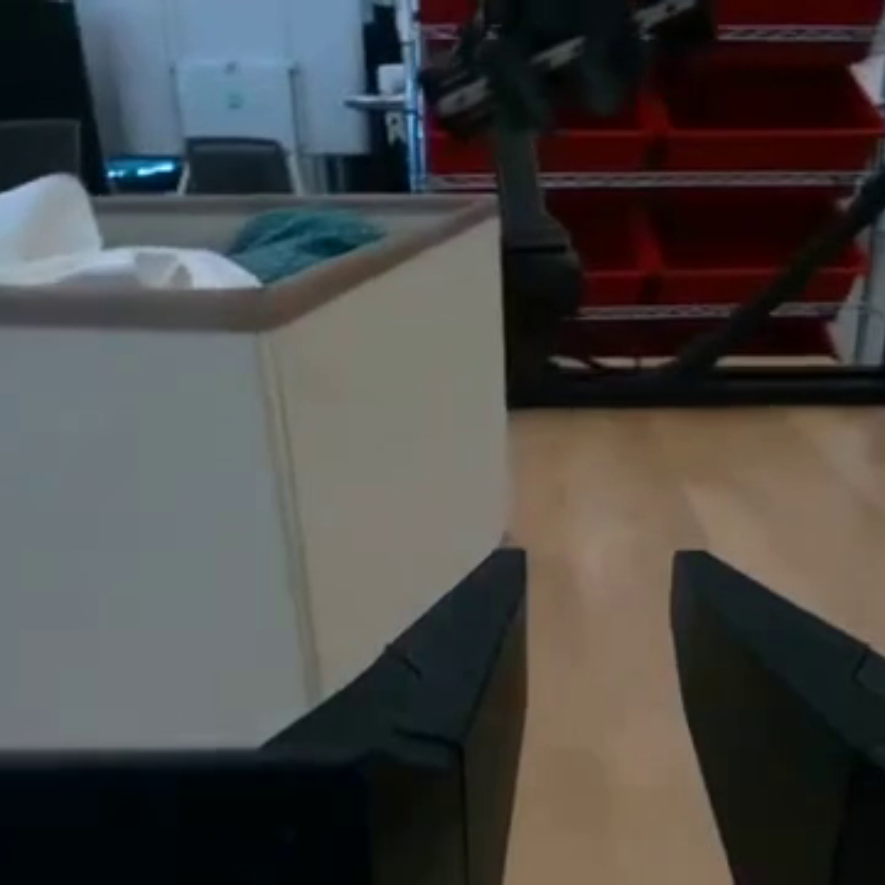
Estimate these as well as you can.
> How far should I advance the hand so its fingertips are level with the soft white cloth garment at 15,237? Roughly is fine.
approximately 0.18m
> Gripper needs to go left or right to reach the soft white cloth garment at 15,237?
left
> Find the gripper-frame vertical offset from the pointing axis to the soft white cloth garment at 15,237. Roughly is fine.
up 0.03m
